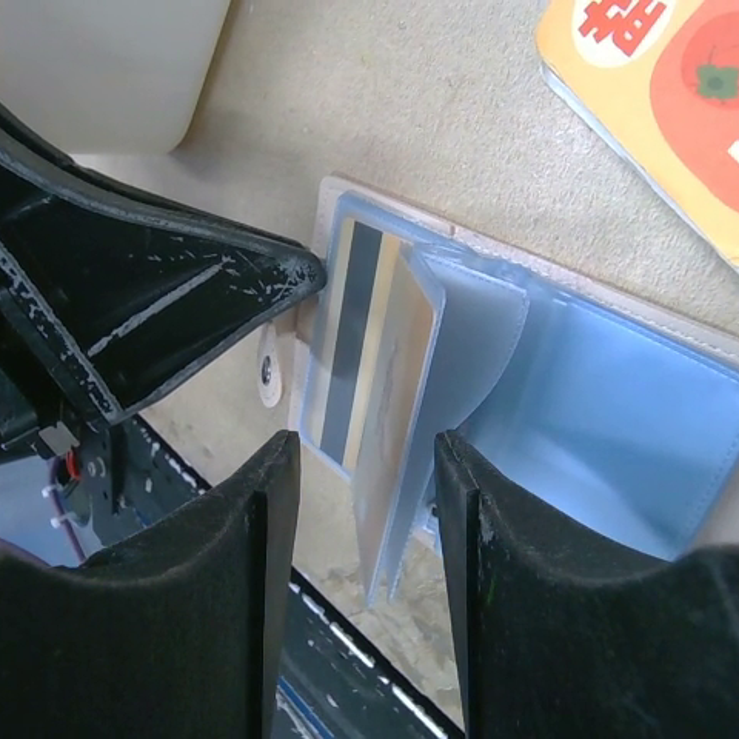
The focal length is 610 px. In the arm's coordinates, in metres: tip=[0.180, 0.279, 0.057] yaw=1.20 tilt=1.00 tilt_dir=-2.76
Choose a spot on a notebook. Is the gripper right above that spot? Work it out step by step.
Notebook: pixel (722, 96)
Going straight down, the gripper lands at: (403, 430)
Gap right in the picture: about 0.062 m
Gap up in the picture: about 0.076 m
Picture right, in the arm's axes = (cos(yaw), sin(yaw)) = (cos(1.20), sin(1.20)) = (0.362, 0.932)
Picture up, in the arm's axes = (-sin(yaw), cos(yaw)) = (-0.932, 0.362)
Move = gap right * picture right + gap up * picture up = 0.062 * (0.362, 0.932) + 0.076 * (-0.932, 0.362) = (-0.048, 0.085) m
New position = tip + move = (0.180, 0.279) + (-0.048, 0.085) = (0.132, 0.364) m
Length of the move = sqrt((-0.048)^2 + 0.085^2) = 0.098 m
Lined up (within 0.02 m)? 0.098 >= 0.02, so no
